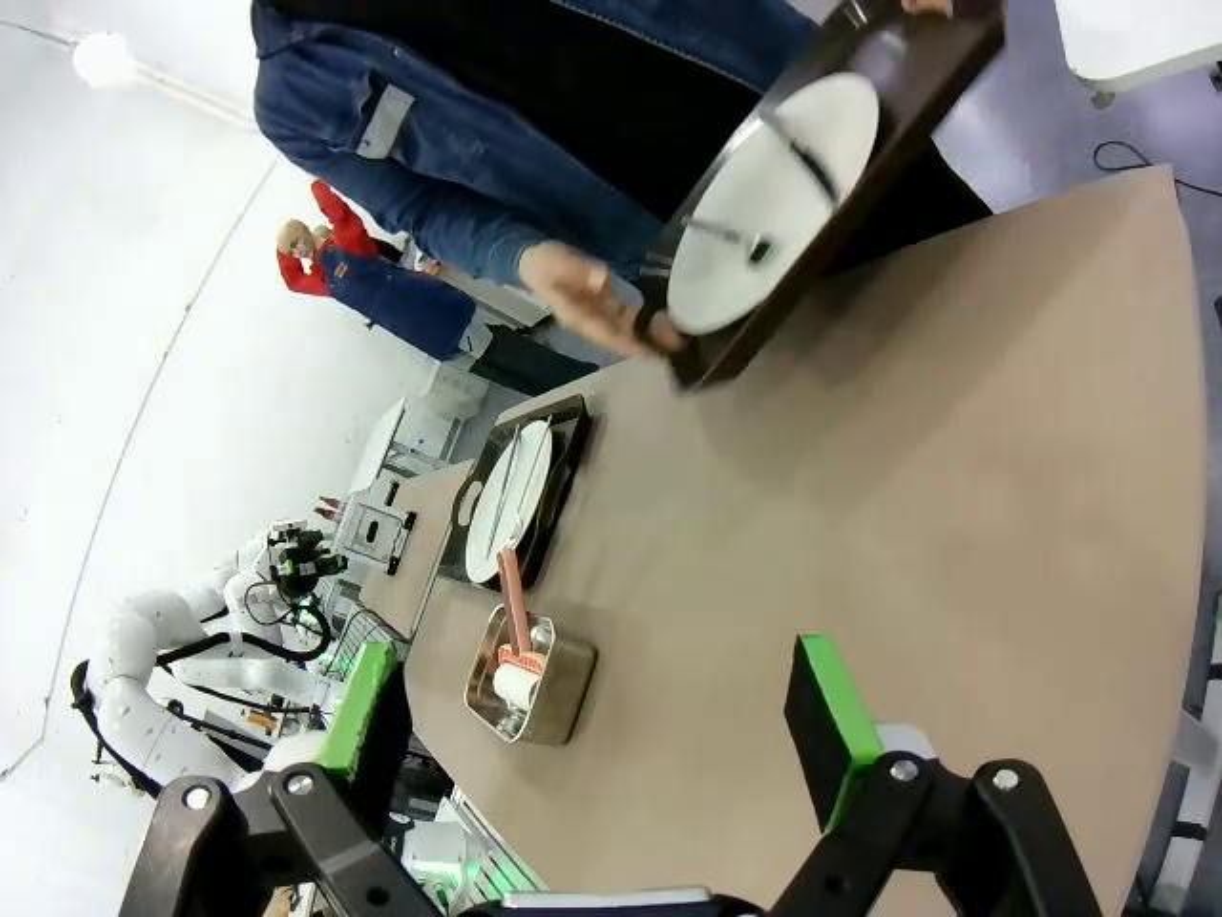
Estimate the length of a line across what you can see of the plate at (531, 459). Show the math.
Actual size: about 25.1 cm
Edges: (476, 581), (540, 421)
Apparent size = sqrt((540 - 476)^2 + (581 - 421)^2) = 172 px
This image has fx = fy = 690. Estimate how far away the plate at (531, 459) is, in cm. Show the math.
Depth = focal length * actual size / apparent size = 690 * 25.1 / 172 = 100.7 cm
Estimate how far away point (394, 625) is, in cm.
223.6
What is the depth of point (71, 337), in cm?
382.8
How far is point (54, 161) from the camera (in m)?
3.586
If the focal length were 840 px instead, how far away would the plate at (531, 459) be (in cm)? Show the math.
Depth = focal length * actual size / apparent size = 840 * 25.1 / 172 = 122.6 cm
